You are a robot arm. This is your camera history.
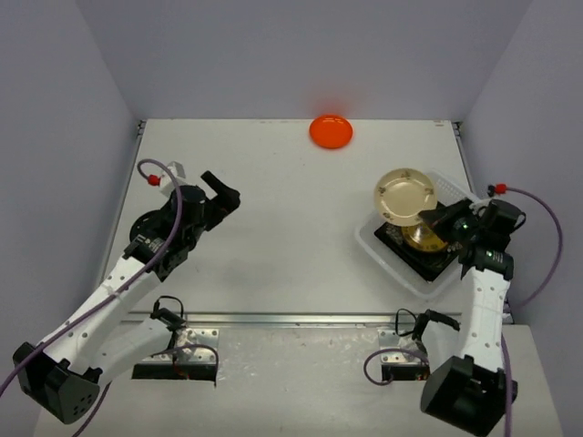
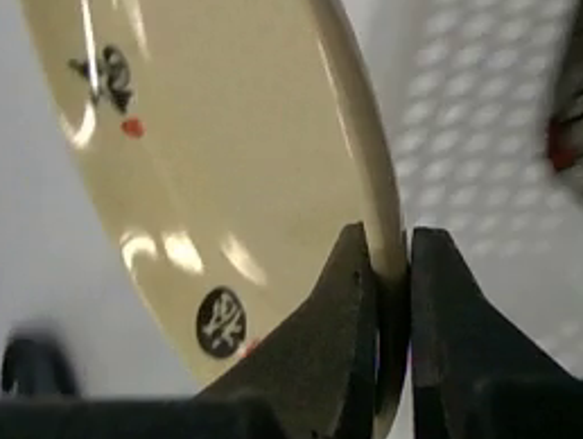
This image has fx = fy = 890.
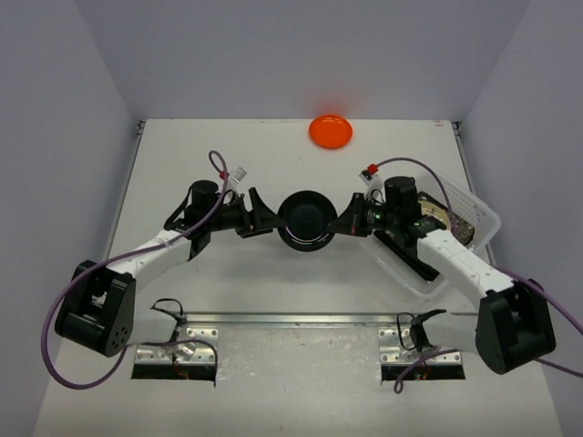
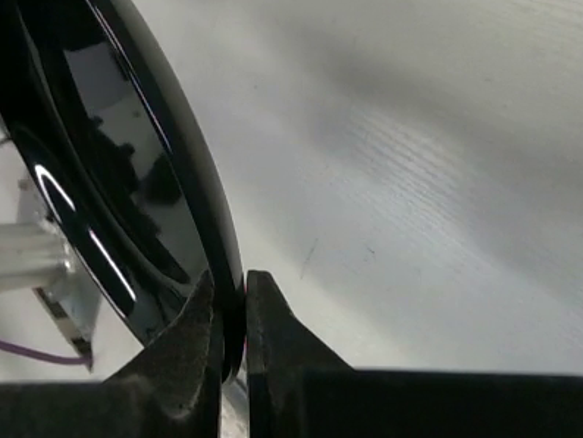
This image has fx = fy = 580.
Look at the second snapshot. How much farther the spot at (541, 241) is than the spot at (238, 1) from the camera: 17.1 cm.
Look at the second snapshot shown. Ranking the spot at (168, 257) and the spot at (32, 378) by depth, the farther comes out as the spot at (32, 378).
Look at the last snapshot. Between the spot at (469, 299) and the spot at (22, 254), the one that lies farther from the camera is the spot at (22, 254).
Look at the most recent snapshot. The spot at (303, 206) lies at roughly 34.4 cm from the camera.
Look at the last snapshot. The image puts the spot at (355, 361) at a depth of 32.5 cm.
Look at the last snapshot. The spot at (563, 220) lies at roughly 24.7 cm from the camera.
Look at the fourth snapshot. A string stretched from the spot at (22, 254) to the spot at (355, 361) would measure 33.3 cm.
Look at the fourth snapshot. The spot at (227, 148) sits 38.9 cm from the camera.
